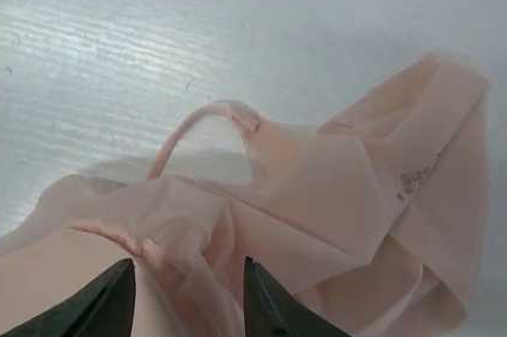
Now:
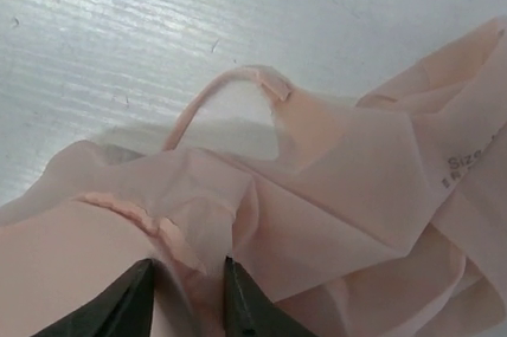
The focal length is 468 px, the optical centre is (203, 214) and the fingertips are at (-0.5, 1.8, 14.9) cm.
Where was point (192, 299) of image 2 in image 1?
[177, 309]
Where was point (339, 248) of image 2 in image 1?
[309, 260]
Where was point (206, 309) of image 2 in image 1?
[190, 318]
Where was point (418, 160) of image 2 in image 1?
[372, 178]
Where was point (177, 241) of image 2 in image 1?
[159, 259]
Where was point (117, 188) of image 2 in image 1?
[104, 215]
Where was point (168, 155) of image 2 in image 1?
[149, 183]
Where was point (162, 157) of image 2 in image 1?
[143, 186]
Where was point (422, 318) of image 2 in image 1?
[385, 321]
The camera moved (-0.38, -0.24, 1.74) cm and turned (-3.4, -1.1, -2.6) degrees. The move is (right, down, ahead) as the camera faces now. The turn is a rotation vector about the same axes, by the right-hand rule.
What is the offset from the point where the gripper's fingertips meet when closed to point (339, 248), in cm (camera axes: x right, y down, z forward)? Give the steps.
Same point in image 1: (309, 260)
Lens distortion: small
With the camera's turn undone = (309, 260) rotated by (3.4, 1.1, 2.6) degrees = (316, 237)
Shift in x = 316 - 339 = -23 px
Pixels from centre = 316 - 203 = 113 px
Depth = (focal length · move right - pixels from centre · move ahead) / shift = (468 · (-0.38) - 113 · 1.74) / (-23) = (-177.84 - 196.62) / (-23) = -374.46 / (-23) = 16.3 cm
Right of the camera = (x - centre x) · depth / focal length = (339 - 203) · 16.3 / 468 = 4.7 cm
Down from the camera = (y - centre y) · depth / focal length = (248 - 214) · 16.3 / 468 = 1.2 cm
Offset = (right, down, depth) - fingertips = (4.7, 1.2, 16.3) - (-0.5, 1.8, 14.9) = (5.2, -0.6, 1.4) cm
Would the fingertips close on that exact spot? no
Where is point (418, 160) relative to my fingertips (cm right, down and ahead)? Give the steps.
Same point in image 1: (372, 178)
Lens distortion: small
With the camera's turn undone = (372, 178) rotated by (3.4, 1.1, 2.6) degrees = (385, 158)
Shift in x = 385 - 418 = -33 px
Pixels from centre = 385 - 203 = 182 px
Depth = (focal length · move right - pixels from centre · move ahead) / shift = (468 · (-0.38) - 182 · 1.74) / (-33) = (-177.84 - 316.68) / (-33) = -494.52 / (-33) = 15.0 cm
Right of the camera = (x - centre x) · depth / focal length = (418 - 203) · 15.0 / 468 = 6.9 cm
Down from the camera = (y - centre y) · depth / focal length = (160 - 214) · 15.0 / 468 = -1.7 cm
Offset = (right, down, depth) - fingertips = (6.9, -1.7, 15.0) - (-0.5, 1.8, 14.9) = (7.4, -3.5, 0.1) cm
Would the fingertips close on that exact spot? no
